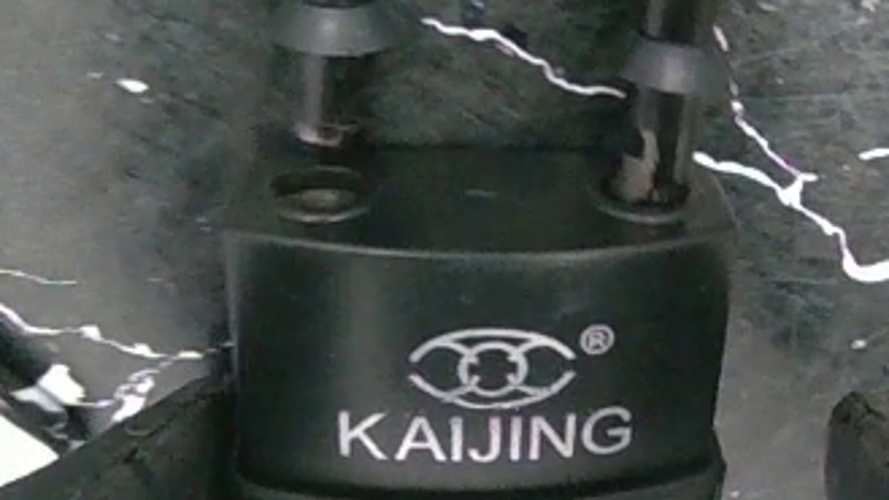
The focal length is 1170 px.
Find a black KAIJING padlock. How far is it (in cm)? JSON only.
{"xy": [482, 290], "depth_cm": 11.2}
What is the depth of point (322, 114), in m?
0.123
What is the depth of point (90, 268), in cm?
13.8
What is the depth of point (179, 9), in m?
0.122
